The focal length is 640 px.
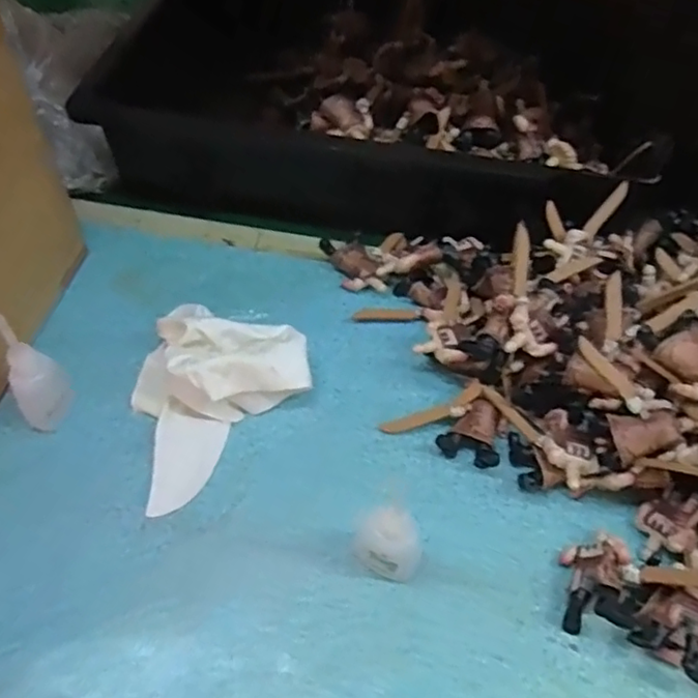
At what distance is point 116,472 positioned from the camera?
1.287 ft

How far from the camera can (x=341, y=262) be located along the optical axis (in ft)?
1.575

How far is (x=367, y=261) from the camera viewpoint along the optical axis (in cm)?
47.8

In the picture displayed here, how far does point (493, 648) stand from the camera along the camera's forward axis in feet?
1.111

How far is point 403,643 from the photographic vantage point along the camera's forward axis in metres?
0.339

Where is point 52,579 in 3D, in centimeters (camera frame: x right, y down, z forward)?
(-16.1, 12.5, 34.9)

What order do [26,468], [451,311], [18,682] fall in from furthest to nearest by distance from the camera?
[451,311] > [26,468] > [18,682]

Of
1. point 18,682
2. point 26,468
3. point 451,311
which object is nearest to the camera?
point 18,682

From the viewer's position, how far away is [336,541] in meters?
0.371

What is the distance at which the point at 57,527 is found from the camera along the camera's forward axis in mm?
367

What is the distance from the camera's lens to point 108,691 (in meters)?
0.318

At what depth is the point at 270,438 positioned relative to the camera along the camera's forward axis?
40.7 cm

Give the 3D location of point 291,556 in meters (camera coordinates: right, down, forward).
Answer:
(-0.033, 0.119, 0.367)

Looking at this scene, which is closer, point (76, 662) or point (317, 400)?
point (76, 662)

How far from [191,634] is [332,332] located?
0.699ft

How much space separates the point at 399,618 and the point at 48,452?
9.24 inches

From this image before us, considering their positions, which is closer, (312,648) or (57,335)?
(312,648)

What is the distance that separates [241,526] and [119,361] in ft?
0.478

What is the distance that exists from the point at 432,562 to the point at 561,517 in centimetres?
8.6

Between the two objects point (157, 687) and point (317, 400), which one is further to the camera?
point (317, 400)

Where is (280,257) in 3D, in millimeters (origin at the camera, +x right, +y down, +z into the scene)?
(-55, -73, 509)

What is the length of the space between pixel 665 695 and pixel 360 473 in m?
0.197

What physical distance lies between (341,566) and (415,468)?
0.251 ft
